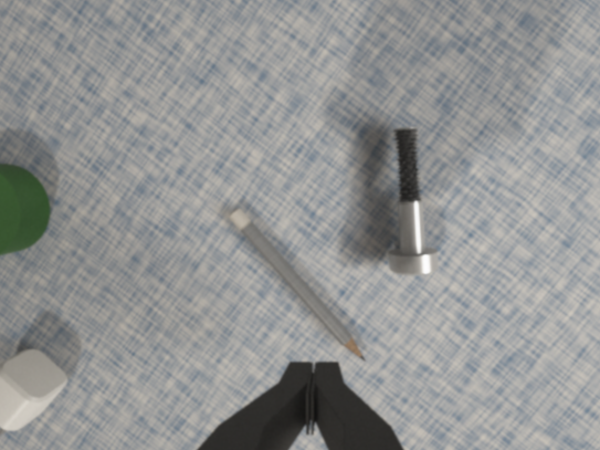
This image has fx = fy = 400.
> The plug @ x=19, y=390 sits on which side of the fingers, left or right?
Left.
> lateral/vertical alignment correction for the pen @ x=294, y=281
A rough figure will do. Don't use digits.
Left: one centimetre and up: three centimetres.
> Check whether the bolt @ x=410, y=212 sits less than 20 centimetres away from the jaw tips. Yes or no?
Yes.
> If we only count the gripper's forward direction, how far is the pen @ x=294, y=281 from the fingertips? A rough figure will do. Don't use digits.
Four centimetres.
